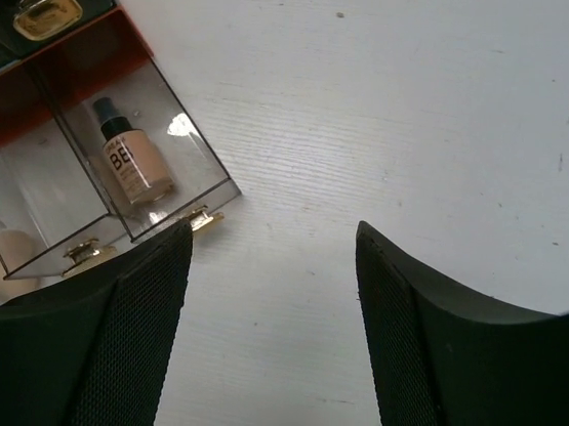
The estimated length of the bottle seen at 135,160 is 94 millimeters.
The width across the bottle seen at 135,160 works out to 35 millimeters.
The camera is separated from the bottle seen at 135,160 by 302 millimeters.
